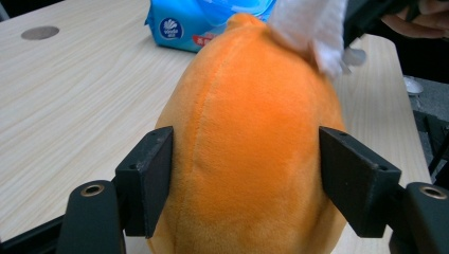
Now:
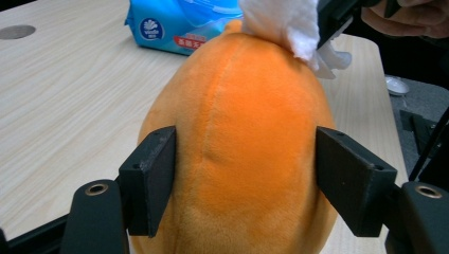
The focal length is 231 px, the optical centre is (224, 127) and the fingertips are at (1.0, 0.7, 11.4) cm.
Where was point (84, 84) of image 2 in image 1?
[108, 81]
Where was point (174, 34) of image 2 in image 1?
[193, 33]
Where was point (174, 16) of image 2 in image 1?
[193, 15]
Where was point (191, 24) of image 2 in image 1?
[210, 24]
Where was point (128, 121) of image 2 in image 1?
[152, 116]
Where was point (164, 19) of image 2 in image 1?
[184, 19]
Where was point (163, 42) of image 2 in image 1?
[182, 41]
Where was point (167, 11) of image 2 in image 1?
[187, 10]
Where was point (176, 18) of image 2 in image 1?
[195, 18]
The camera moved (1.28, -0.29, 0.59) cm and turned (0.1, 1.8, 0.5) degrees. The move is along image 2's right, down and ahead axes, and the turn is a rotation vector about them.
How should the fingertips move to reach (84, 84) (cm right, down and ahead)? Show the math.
In image 1: (108, 81)
Lens distortion: small, but there's too little parallax to triangulate reliably
Estimated depth: about 26.0 cm
Right of the camera: about -16.0 cm
Down from the camera: about -4.9 cm
From the fingertips = (right, down, depth) - fingertips = (-16.0, -4.9, 26.0) - (1.0, 0.7, 11.4) = (-17.0, -5.6, 14.6) cm
Between the fingers? no
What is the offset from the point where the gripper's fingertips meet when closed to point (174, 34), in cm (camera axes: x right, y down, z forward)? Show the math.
In image 1: (193, 33)
Lens distortion: small
With the camera's turn undone = (193, 33) rotated by (-0.1, -1.8, -0.5) degrees = (185, 33)
Disparity in x = 185 - 174 = 11 px
Pixels from centre = 185 - 224 = -39 px
Depth = (focal length * move right - pixels from centre * move ahead) / disparity = (231 * 1.28 - (-39) * 0.59) / 11 = (295.68 - (-23.01)) / 11 = 318.69 / 11 = 29.0 cm
Right of the camera: about -6.4 cm
Down from the camera: about -11.8 cm
From the fingertips = (right, down, depth) - fingertips = (-6.4, -11.8, 29.0) - (1.0, 0.7, 11.4) = (-7.4, -12.5, 17.6) cm
Between the fingers? no
